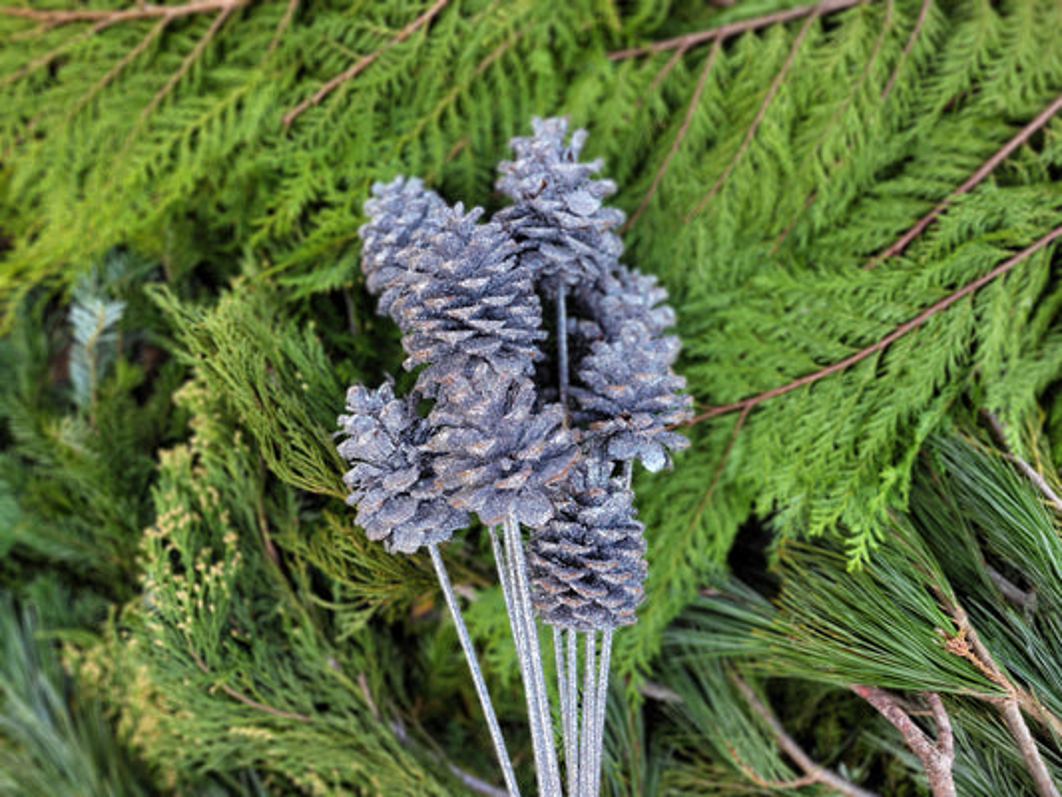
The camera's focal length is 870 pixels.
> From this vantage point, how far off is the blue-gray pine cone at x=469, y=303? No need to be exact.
28 cm
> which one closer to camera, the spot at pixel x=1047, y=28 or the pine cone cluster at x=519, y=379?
the pine cone cluster at x=519, y=379
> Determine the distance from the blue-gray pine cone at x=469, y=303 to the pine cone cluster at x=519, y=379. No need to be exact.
3 cm
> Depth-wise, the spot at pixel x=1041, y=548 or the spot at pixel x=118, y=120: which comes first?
the spot at pixel x=1041, y=548
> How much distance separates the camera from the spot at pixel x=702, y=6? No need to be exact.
42 cm
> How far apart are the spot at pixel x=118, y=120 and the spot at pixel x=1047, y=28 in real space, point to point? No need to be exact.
42 cm
